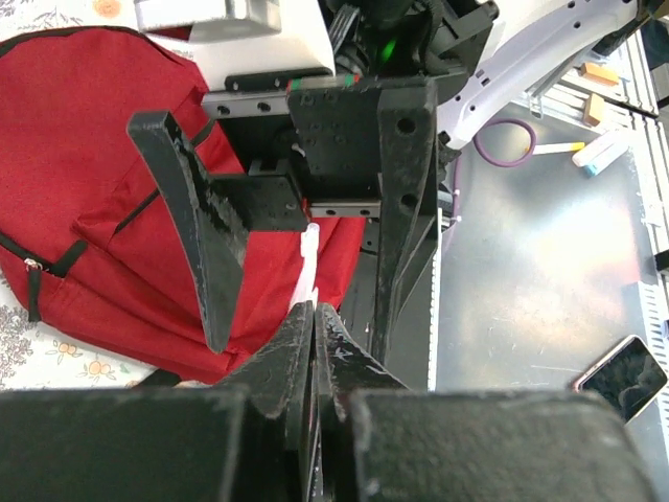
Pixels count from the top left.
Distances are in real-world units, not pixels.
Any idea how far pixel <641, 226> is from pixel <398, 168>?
74.0 cm
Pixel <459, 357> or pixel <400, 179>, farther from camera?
pixel <459, 357>
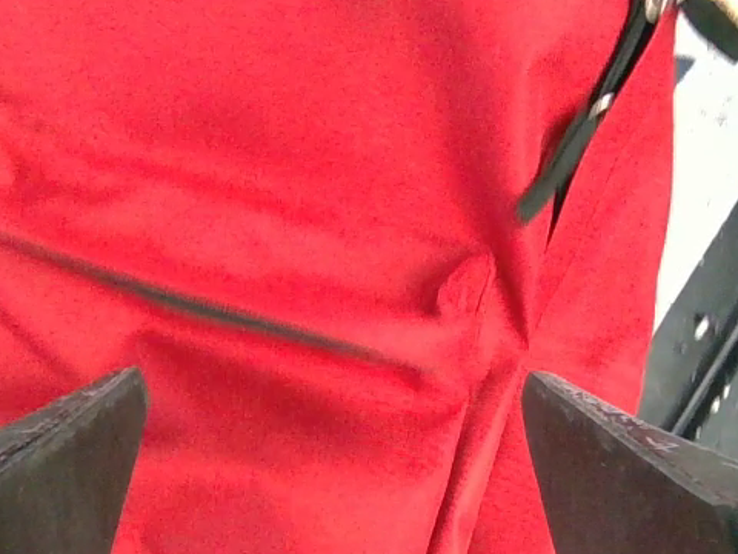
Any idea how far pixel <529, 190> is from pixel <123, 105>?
16.1 cm
